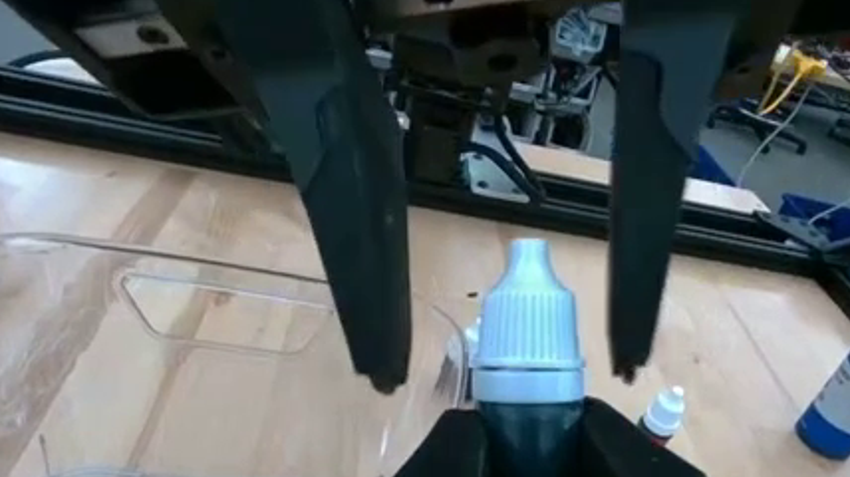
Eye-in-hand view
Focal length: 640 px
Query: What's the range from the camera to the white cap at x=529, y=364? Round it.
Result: 10 centimetres
